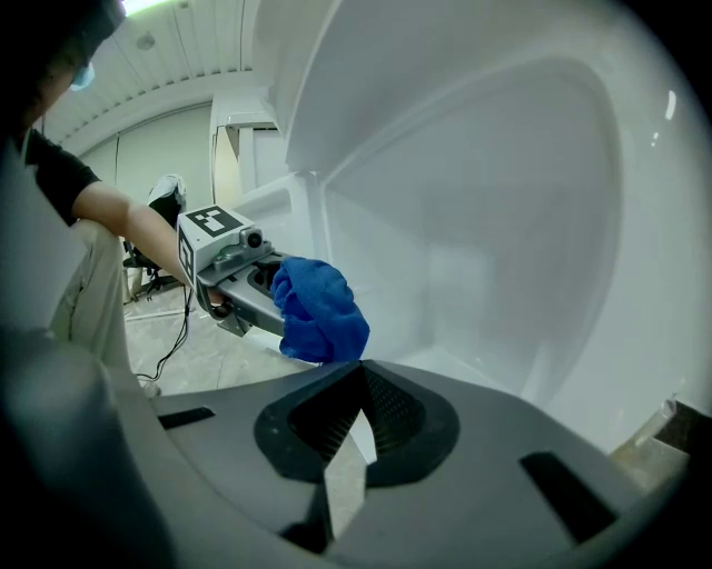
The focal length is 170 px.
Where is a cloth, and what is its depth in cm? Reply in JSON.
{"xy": [322, 309], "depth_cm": 12.8}
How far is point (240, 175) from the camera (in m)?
0.49
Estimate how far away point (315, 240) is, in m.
0.22
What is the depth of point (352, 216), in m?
0.22
